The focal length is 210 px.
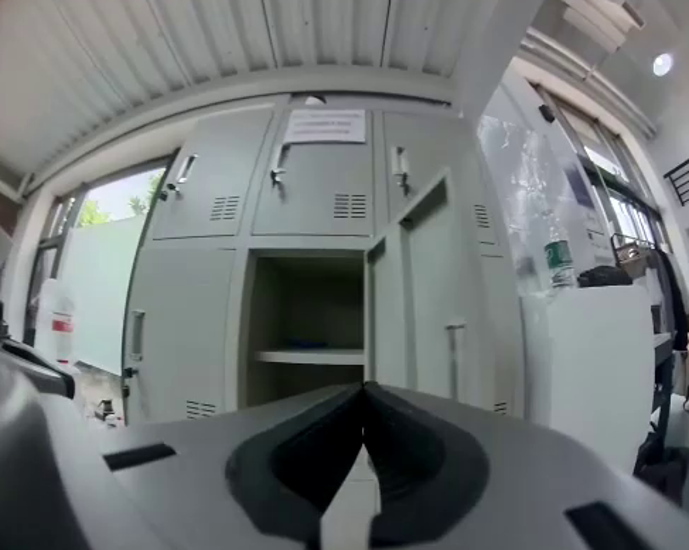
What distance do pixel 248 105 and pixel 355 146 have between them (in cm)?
127.4

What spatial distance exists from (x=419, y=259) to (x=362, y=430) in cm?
20.4

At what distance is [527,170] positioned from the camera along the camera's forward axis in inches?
19.56

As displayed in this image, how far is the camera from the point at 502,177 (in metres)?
0.479

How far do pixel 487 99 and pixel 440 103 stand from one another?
12.89 inches

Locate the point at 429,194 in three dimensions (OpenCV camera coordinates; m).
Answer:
(0.094, -0.091, 0.219)

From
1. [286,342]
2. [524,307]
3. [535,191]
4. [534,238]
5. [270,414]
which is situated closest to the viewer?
[270,414]

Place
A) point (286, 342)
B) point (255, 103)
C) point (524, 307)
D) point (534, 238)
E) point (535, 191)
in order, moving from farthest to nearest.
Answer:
point (255, 103) > point (286, 342) > point (535, 191) > point (534, 238) > point (524, 307)

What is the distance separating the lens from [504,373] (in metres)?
0.339

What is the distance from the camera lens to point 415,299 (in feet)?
0.840

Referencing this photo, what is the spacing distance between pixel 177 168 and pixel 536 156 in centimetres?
115.9

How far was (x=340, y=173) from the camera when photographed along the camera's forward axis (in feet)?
1.551

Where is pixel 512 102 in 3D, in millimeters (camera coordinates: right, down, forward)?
(1453, -1565, 1257)

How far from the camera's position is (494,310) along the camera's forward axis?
1.229ft

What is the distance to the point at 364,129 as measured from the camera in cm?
51.1

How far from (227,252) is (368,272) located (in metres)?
0.298

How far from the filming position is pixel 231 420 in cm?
6.0

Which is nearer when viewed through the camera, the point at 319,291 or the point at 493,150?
the point at 493,150

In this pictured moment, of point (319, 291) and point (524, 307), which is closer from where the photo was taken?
point (524, 307)

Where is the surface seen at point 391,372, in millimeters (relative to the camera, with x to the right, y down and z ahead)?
(63, 136, 275)

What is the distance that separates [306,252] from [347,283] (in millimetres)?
371

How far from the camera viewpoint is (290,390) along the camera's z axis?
711 mm

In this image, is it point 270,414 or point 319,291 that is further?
point 319,291
